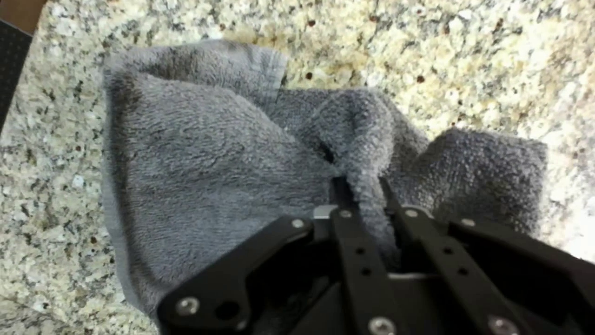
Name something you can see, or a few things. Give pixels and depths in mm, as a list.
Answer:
- grey terry cloth [209, 153]: 193 mm
- pale beige speckled stone counter [469, 70]: 233 mm

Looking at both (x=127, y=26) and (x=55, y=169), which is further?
(x=55, y=169)

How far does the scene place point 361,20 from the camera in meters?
0.228

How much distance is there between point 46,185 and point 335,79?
0.761 ft

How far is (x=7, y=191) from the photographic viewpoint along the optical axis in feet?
0.861

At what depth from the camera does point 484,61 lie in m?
0.231

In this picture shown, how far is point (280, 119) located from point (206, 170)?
62 millimetres

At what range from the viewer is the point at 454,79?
0.769 ft

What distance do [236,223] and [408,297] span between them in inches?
5.10

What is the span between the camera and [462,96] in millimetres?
237

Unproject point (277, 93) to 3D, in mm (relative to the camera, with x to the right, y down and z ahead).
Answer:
(-15, -51, 231)

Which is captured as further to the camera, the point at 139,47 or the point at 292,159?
the point at 139,47

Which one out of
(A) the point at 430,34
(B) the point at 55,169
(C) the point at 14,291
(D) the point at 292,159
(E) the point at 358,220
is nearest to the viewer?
(E) the point at 358,220

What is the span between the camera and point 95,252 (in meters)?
0.273

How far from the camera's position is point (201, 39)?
0.765ft

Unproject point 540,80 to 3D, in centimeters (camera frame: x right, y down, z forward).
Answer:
(16.5, -6.0, 23.3)

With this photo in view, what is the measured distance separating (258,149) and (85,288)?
20.7cm

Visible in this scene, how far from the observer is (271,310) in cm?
11.0
